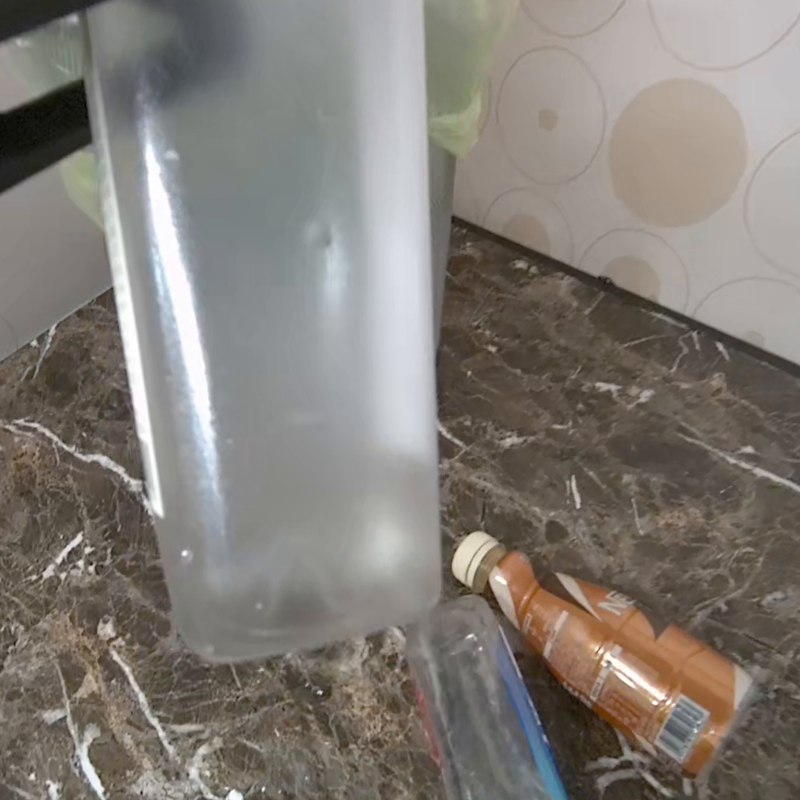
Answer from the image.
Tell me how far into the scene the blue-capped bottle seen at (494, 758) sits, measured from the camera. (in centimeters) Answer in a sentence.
From where the picture was taken, the blue-capped bottle seen at (494, 758) is about 28.6 centimeters away.

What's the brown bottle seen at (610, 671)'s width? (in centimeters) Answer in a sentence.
To grasp the brown bottle seen at (610, 671), the gripper must open about 5.4 centimeters.

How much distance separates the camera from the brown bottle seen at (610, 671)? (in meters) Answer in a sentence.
The brown bottle seen at (610, 671) appears at a camera distance of 0.307 meters.

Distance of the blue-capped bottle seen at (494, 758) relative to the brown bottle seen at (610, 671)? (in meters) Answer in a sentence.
The direct distance between the brown bottle seen at (610, 671) and the blue-capped bottle seen at (494, 758) works out to 0.073 meters.

